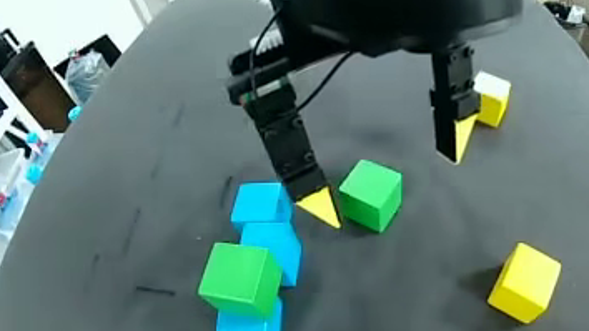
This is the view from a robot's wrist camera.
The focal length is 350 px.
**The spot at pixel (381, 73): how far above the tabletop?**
The spot at pixel (381, 73) is 0.0 cm above the tabletop.

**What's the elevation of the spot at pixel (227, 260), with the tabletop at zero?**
The spot at pixel (227, 260) is 5.9 cm above the tabletop.

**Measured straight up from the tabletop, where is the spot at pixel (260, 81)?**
Relative to the tabletop, the height of the spot at pixel (260, 81) is 12.0 cm.

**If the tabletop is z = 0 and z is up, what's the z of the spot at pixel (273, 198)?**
Measured up from the tabletop, the spot at pixel (273, 198) is at 3.0 cm.

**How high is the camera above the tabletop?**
The lens's height over the tabletop is 20.4 cm.

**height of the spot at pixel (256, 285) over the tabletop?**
Relative to the tabletop, the height of the spot at pixel (256, 285) is 5.9 cm.

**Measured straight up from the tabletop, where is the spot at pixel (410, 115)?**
The spot at pixel (410, 115) is 0.0 cm above the tabletop.

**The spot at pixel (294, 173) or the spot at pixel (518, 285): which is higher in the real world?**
Of the spot at pixel (294, 173) and the spot at pixel (518, 285), the spot at pixel (294, 173) is higher.

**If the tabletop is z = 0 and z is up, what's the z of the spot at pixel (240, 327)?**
The spot at pixel (240, 327) is 3.1 cm above the tabletop.

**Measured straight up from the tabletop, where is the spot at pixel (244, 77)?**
Measured up from the tabletop, the spot at pixel (244, 77) is at 12.4 cm.

